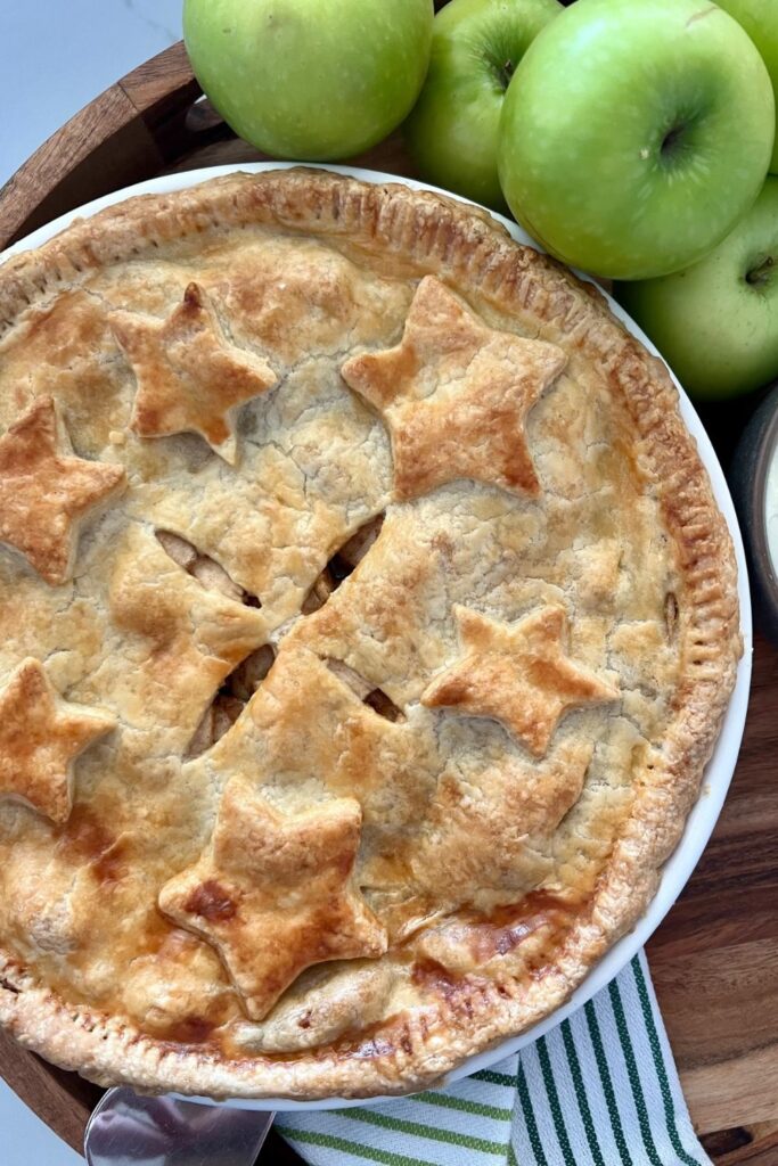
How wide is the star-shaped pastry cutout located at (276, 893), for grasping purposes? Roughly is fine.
Around 65mm
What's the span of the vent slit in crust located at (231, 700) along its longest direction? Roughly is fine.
Around 44mm
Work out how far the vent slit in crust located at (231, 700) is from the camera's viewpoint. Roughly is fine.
Around 515mm
